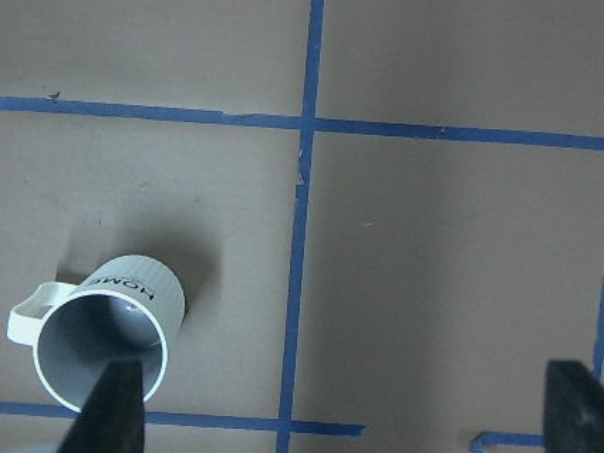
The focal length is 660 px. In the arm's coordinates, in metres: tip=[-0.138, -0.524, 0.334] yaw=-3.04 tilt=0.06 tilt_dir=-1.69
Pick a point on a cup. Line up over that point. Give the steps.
Cup: at (124, 314)
Where the gripper would land: (302, 193)
Offset right in the picture ~ -0.140 m
Offset up in the picture ~ -0.090 m
Picture right, in the arm's axes = (cos(yaw), sin(yaw)) = (cos(-3.04), sin(-3.04)) = (-0.995, -0.101)
Picture up, in the arm's axes = (-sin(yaw), cos(yaw)) = (0.101, -0.995)
Move = offset right * picture right + offset up * picture up = -0.140 * (-0.995, -0.101) + (-0.090) * (0.101, -0.995) = (0.130, 0.104) m
New position = tip + move = (-0.138, -0.524) + (0.130, 0.104) = (-0.008, -0.420) m
Distance to move = sqrt(0.130**2 + 0.104**2) = 0.166 m
Lined up before moving (within 0.02 m)? 0.166 >= 0.02, so no
